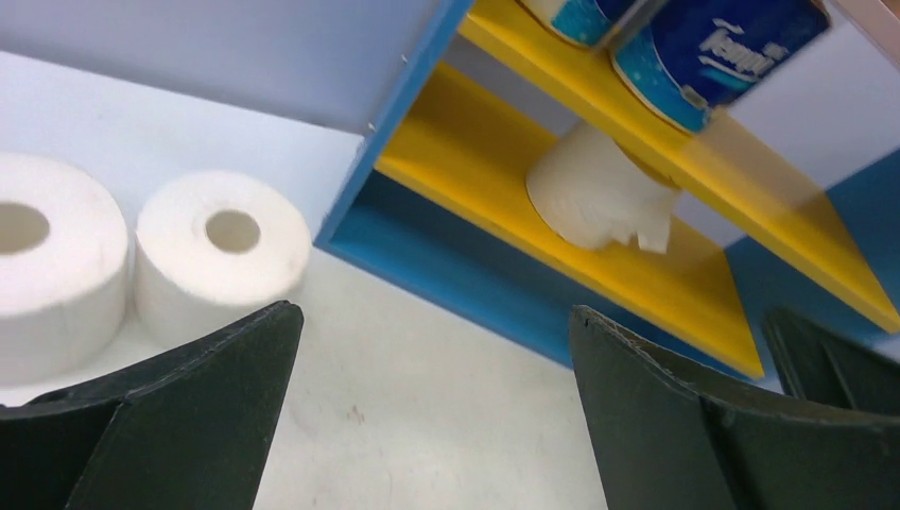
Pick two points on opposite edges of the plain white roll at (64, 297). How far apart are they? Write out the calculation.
Actual size: about 13.6 cm
Endpoints: (64, 164), (64, 371)
Size in pixels = 371 - 164 = 207 px
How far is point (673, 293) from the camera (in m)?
0.503
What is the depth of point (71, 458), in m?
0.061
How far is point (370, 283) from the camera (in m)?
0.480
